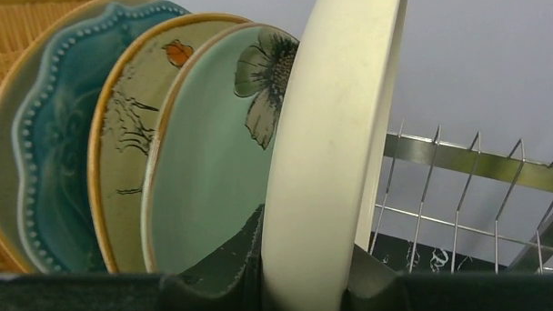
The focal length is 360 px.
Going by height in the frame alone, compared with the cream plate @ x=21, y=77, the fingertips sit lower.
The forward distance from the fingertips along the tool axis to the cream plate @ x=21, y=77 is 4.5 cm.
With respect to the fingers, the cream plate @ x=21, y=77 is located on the left.
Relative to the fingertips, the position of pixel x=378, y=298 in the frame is lower.
